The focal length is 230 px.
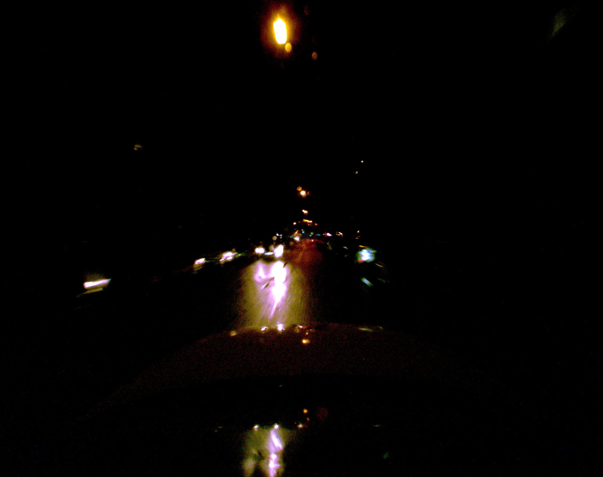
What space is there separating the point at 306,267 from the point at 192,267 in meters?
5.33

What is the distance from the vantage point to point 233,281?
8026 mm

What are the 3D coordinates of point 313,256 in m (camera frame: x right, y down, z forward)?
(0.63, 1.62, 19.41)

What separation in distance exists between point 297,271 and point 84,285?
7.08 metres

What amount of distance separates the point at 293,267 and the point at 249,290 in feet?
17.5

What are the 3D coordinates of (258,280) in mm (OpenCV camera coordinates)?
(-1689, 1505, 7986)

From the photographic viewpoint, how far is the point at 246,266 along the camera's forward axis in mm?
12284

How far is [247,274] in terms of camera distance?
945cm

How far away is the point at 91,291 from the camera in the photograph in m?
5.11

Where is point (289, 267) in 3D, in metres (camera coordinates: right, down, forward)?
(-0.89, 1.59, 12.05)

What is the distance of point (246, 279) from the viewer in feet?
27.2

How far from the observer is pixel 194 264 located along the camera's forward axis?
10318 mm

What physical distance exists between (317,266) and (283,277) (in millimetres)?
3631

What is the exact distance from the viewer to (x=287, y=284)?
738 cm

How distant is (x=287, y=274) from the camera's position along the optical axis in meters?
9.56

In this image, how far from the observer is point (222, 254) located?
13448 mm

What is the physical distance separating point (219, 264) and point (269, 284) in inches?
265
